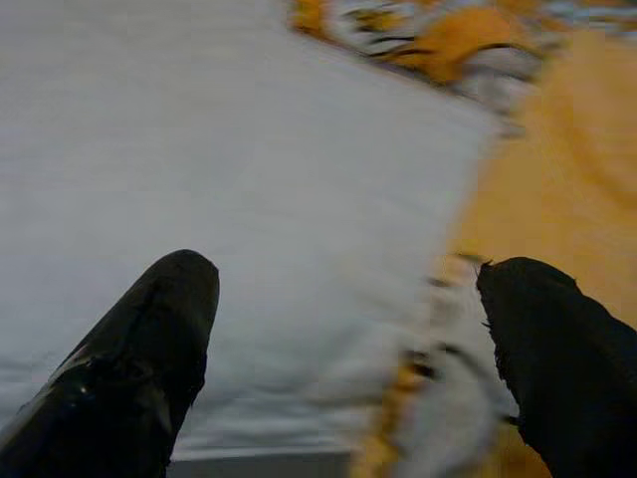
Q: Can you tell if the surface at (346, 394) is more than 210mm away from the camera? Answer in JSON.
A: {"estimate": true}
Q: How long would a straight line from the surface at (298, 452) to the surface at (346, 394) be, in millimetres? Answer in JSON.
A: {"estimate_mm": 65}
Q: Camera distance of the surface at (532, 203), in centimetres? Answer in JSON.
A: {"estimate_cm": 35.7}
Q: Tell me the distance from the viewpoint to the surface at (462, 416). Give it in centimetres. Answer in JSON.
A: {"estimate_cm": 30.5}
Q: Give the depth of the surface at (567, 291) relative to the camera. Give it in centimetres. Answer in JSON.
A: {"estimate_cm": 8.1}
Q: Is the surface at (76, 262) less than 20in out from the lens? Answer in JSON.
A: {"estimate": true}
